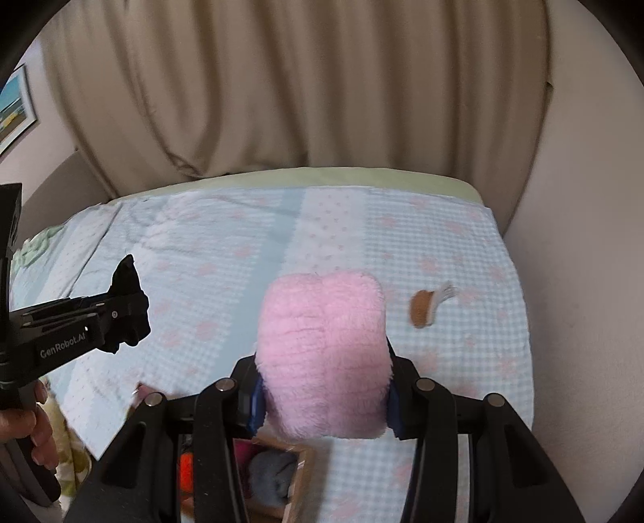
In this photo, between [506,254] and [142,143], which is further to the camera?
[142,143]

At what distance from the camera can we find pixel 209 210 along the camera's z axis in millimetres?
717

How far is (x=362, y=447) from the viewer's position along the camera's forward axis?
0.308 meters

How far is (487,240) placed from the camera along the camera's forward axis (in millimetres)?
505

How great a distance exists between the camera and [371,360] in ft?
0.277

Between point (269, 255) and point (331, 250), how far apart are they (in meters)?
0.146

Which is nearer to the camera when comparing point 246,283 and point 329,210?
point 246,283

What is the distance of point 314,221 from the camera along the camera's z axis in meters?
0.610

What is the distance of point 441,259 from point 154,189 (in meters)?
1.205

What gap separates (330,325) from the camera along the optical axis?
0.088 metres

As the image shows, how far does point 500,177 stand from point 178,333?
1015mm

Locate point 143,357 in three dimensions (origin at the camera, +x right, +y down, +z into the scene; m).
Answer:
(-0.406, 0.191, 0.437)

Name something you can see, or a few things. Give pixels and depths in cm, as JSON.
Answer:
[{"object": "pale blue checked blanket", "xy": [201, 261], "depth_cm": 58.6}, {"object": "fluffy pink sock", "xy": [322, 354], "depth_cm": 8.3}, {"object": "box", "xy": [300, 474], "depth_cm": 22.8}]

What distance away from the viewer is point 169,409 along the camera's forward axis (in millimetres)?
64

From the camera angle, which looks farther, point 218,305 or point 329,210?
point 329,210

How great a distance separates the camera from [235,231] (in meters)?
0.634

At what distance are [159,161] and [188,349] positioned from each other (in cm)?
85.0

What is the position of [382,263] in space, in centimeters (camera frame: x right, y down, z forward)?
(13.1, -2.2, 50.8)
